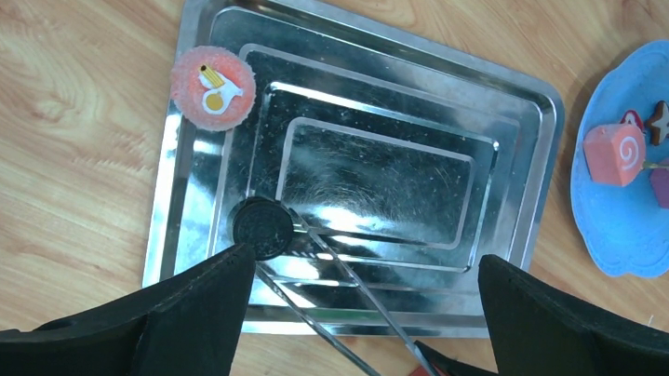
the black disc at [262, 228] lateral position vs fingertips - 8 cm left
lateral correction for the steel tray at [396, 137] - 2 cm right
fingertips to the steel tray at [396, 137] along approach axis - 19 cm
